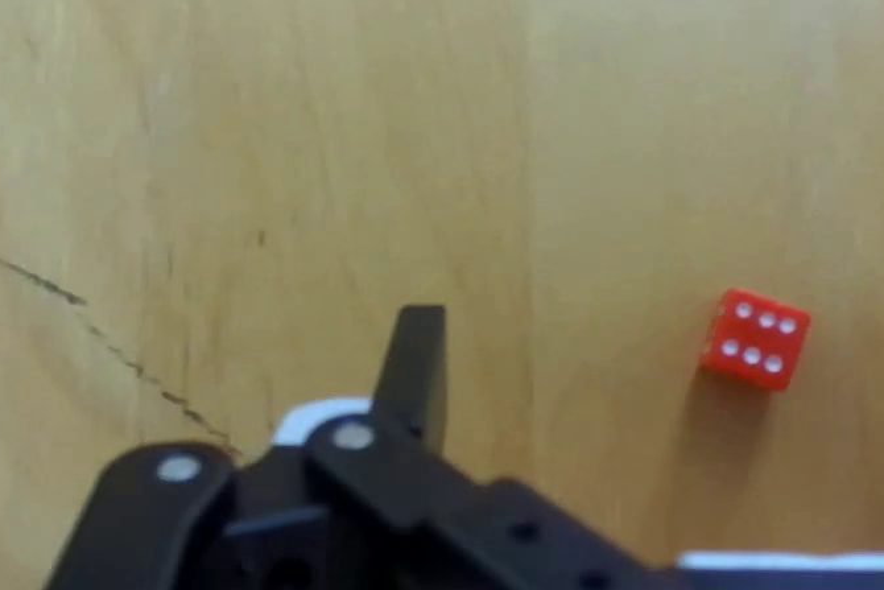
Question: Find the distance between the red dice and the camera. In inches, please. A rough figure will do.
Answer: 7

